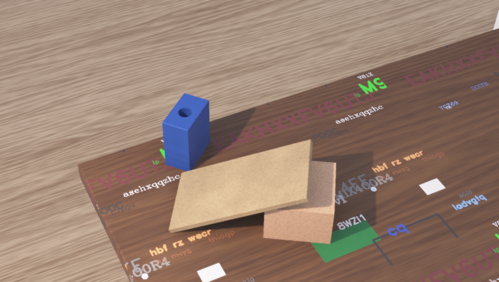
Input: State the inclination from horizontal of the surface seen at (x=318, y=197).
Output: 0°.
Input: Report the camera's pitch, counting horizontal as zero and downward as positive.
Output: 44°.
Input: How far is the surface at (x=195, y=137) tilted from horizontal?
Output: 90°.
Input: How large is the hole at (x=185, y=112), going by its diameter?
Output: 1.8 cm.
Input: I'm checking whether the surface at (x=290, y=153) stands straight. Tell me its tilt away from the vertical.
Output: 64°.
